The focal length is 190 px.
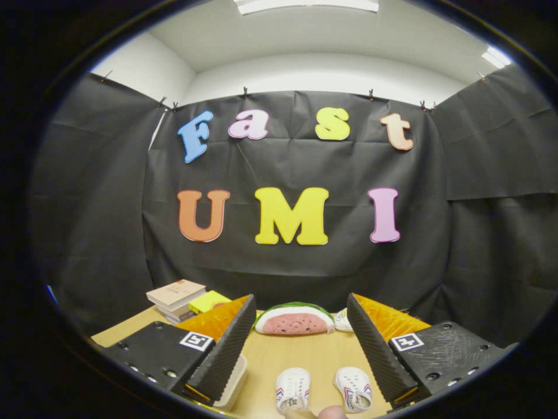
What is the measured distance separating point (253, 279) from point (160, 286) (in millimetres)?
666

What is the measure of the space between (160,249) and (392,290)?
4.425 ft

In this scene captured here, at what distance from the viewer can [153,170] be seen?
3.218 feet

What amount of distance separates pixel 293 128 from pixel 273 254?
0.77 m

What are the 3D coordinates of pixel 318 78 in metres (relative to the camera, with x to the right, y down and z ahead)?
(0.226, -1.068, 0.980)

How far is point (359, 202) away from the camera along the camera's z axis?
842 mm

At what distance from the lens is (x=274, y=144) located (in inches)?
37.23

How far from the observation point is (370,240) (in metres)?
0.81

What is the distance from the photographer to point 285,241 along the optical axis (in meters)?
0.89

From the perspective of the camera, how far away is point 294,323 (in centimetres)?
53.6

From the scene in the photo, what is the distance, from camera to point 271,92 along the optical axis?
98.9 cm

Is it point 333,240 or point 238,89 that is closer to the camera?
point 333,240

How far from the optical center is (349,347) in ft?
1.41

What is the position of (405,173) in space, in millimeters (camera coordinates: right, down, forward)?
(641, -220, 789)

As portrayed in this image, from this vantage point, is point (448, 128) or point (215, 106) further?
point (215, 106)

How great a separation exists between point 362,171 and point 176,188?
3.490ft

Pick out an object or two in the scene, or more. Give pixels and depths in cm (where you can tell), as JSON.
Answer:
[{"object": "wooden table", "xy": [303, 354]}, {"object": "watermelon-slice toy", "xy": [294, 320], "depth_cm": 54.2}, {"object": "yellow block", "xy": [208, 301], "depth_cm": 64.2}, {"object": "storage box", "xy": [233, 384]}]
